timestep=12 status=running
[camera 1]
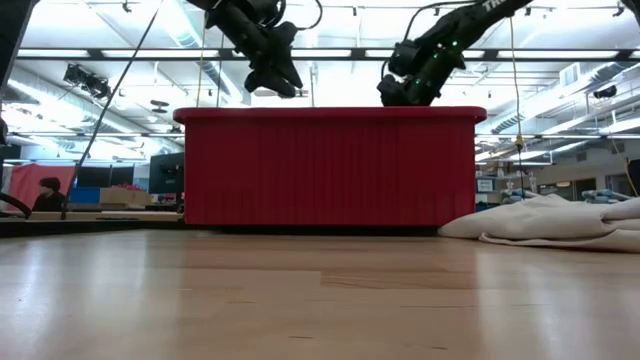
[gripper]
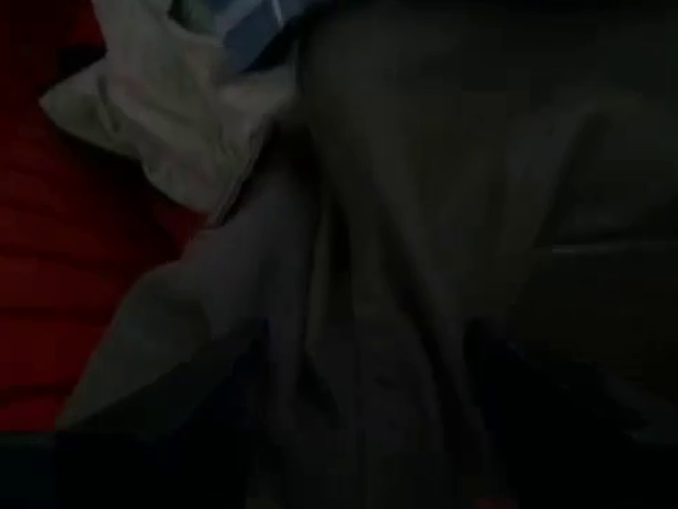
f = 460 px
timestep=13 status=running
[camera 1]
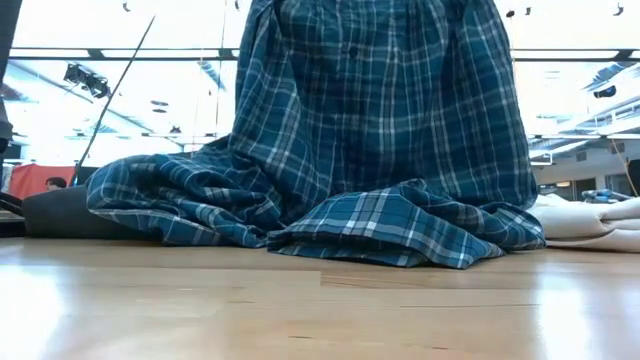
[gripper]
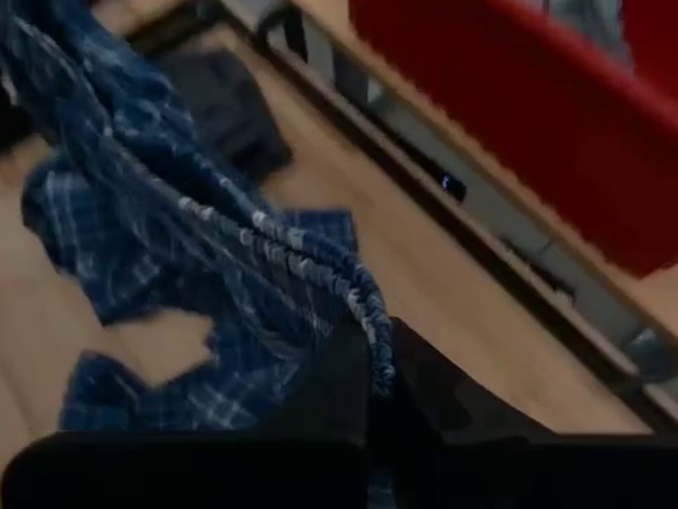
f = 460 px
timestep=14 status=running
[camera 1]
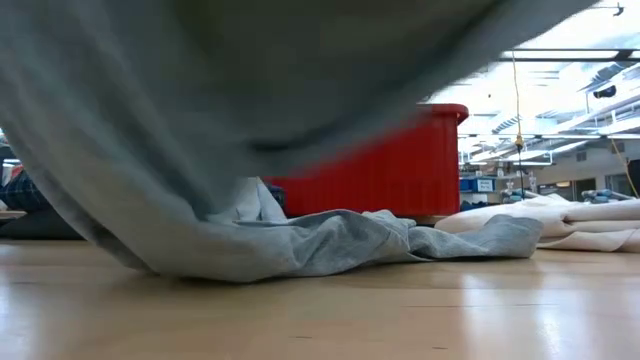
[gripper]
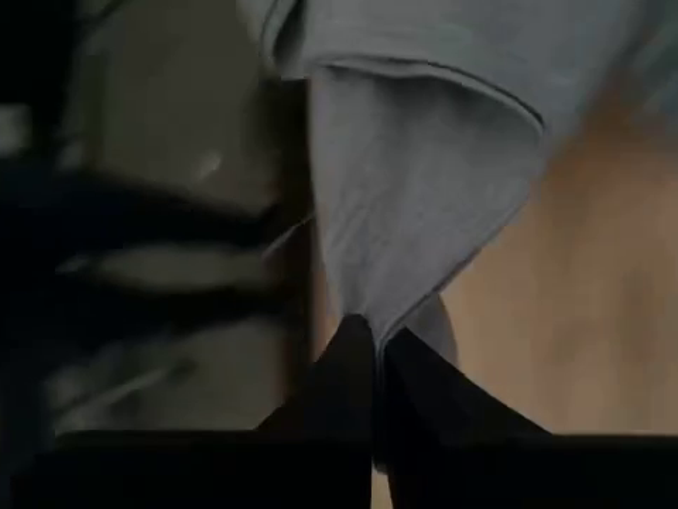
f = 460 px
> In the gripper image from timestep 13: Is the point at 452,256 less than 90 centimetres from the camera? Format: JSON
{"estimate": true}
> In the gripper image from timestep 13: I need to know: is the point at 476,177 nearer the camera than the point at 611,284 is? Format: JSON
{"estimate": false}
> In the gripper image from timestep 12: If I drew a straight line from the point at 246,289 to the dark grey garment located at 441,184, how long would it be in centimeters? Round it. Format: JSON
{"estimate_cm": 6}
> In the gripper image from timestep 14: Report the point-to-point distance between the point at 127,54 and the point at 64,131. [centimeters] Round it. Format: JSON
{"estimate_cm": 43}
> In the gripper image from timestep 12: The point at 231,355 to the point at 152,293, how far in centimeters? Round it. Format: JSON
{"estimate_cm": 5}
